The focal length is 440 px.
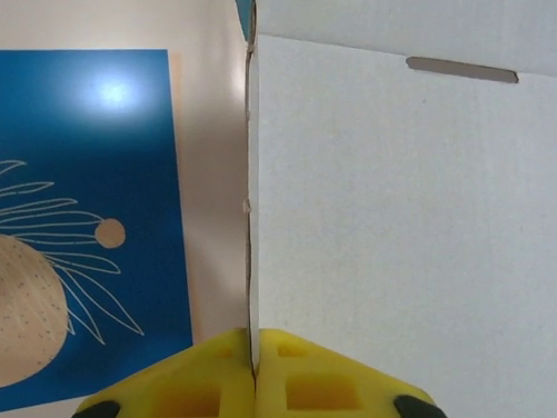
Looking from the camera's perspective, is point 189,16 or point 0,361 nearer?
point 0,361

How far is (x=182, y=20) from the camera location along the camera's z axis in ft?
1.801

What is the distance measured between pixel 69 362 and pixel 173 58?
1.294 feet

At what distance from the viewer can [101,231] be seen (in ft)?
1.705

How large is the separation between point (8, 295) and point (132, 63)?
31.3 centimetres

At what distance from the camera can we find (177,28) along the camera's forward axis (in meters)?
0.547

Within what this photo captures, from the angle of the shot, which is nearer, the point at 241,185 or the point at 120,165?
the point at 120,165

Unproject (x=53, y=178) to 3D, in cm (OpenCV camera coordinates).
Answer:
(-26.8, -3.6, 50.3)

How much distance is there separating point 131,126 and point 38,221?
0.159m

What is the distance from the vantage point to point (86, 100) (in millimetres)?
514

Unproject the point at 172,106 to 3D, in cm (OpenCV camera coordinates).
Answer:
(-13.5, -13.1, 54.5)

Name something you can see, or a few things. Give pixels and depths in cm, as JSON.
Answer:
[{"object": "blue wall panel", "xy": [40, 235], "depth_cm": 49.9}]

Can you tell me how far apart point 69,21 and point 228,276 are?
0.373m

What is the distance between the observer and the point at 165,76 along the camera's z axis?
54.2cm

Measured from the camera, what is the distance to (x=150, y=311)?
0.537 metres

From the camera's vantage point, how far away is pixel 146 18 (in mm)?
535

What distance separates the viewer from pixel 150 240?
53.7 centimetres
